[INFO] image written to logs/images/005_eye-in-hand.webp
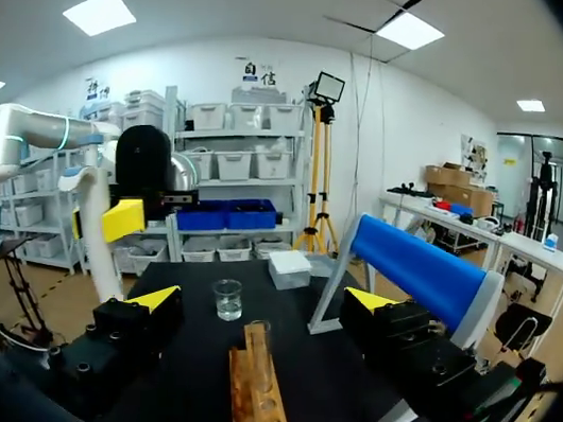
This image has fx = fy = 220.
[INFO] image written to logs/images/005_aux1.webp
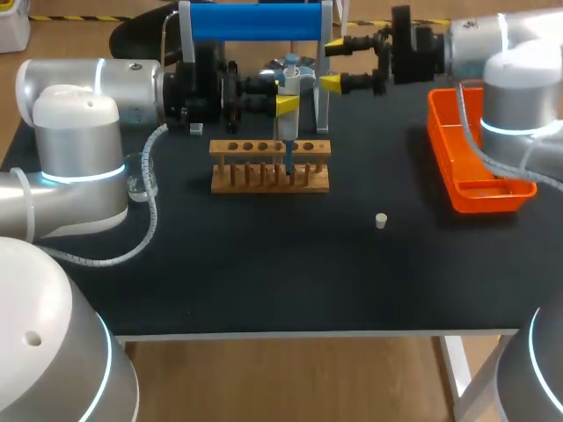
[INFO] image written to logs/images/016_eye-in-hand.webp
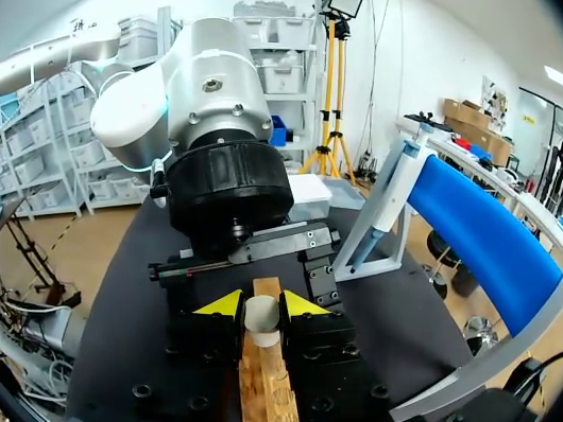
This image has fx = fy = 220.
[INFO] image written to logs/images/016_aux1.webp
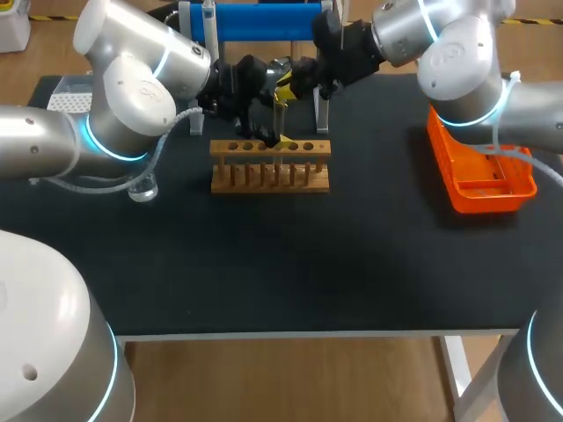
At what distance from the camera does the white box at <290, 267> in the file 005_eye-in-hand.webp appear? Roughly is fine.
~0.6 m
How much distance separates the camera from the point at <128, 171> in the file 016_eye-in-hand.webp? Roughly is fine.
~1.8 m
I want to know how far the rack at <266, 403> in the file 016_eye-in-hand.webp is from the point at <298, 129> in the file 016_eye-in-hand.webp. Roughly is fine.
~2.3 m
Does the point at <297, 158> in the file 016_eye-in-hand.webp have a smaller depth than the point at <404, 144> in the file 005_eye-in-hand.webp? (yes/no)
yes
